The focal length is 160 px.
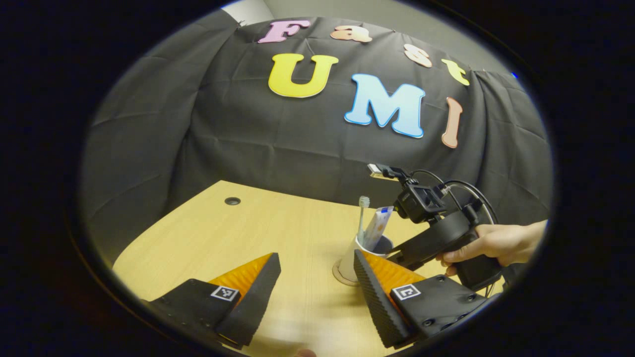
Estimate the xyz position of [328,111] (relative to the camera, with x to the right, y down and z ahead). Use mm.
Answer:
(50, -396, 701)

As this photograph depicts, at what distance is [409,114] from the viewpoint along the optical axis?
0.674 meters

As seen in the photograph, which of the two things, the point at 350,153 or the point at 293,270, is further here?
the point at 350,153

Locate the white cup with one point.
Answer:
(350,259)

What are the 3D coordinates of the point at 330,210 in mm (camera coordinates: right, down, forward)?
(52, 134, 667)

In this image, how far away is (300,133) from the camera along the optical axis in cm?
73.7

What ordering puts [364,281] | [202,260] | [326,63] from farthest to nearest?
[326,63] > [202,260] > [364,281]

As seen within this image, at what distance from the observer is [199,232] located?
34.6cm

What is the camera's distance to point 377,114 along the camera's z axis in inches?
27.37

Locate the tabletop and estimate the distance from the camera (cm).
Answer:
[278,233], 45.1 cm

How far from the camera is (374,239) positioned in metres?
0.272

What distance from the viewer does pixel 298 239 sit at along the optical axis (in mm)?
442

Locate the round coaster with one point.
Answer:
(340, 276)

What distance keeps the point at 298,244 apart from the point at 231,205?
0.314m

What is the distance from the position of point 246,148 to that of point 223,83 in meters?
0.511

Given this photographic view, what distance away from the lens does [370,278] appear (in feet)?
0.294

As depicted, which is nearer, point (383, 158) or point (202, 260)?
point (202, 260)

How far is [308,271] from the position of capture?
32.5 cm

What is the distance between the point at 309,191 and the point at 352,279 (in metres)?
0.580

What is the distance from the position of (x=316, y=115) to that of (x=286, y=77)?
0.307 m
